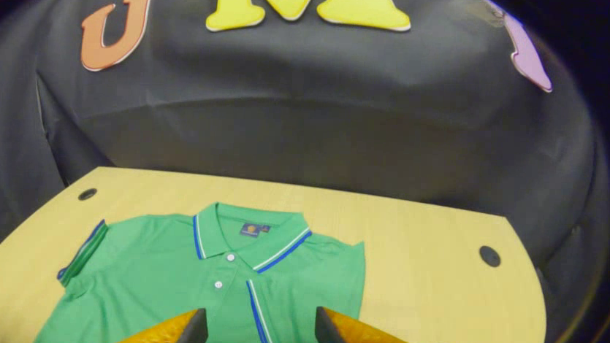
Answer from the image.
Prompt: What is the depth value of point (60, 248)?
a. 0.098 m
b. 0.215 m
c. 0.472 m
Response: b

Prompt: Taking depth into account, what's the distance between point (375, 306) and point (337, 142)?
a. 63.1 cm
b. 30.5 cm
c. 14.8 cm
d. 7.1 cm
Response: b

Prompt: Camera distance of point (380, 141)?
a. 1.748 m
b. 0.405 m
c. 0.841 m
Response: b

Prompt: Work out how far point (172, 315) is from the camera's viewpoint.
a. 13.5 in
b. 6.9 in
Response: b

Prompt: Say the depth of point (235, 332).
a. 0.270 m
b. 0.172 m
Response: b

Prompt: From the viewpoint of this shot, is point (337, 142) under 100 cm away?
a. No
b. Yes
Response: b

